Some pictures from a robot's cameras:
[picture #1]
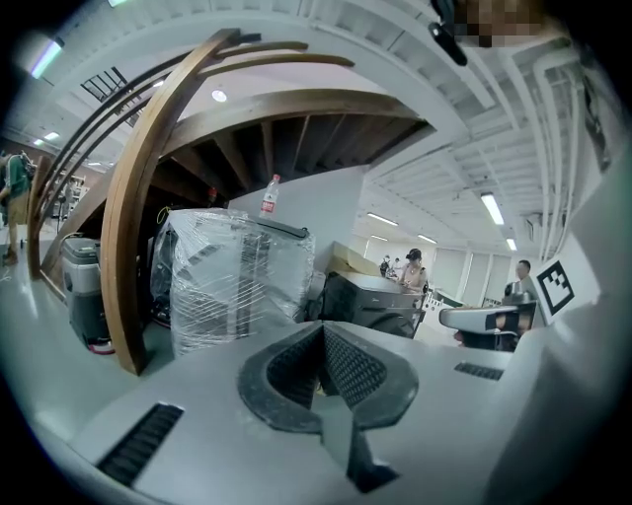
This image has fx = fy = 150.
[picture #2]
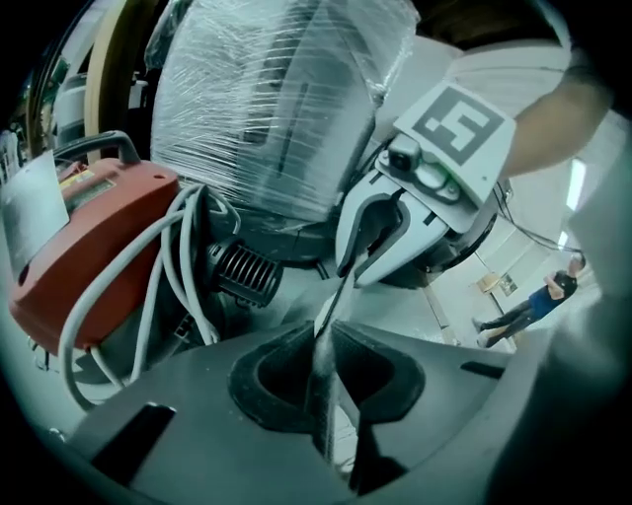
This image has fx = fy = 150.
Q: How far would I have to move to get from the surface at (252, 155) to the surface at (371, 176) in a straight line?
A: 317 millimeters.
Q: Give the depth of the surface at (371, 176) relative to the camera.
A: 139 millimeters.
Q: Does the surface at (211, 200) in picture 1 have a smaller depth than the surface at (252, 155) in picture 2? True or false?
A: False.
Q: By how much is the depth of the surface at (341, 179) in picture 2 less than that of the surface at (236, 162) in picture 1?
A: 586 millimeters.
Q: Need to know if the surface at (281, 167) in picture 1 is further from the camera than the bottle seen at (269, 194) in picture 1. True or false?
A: True.
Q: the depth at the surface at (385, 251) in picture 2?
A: 124 millimeters.
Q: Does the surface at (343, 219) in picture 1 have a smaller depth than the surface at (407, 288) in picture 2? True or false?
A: False.
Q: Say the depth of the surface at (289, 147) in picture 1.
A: 1126 millimeters.
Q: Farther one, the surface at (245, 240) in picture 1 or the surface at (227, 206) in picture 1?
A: The surface at (227, 206) in picture 1.
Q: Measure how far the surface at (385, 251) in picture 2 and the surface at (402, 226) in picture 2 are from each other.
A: 26 millimeters.
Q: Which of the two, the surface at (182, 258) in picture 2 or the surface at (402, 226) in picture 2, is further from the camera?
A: The surface at (402, 226) in picture 2.
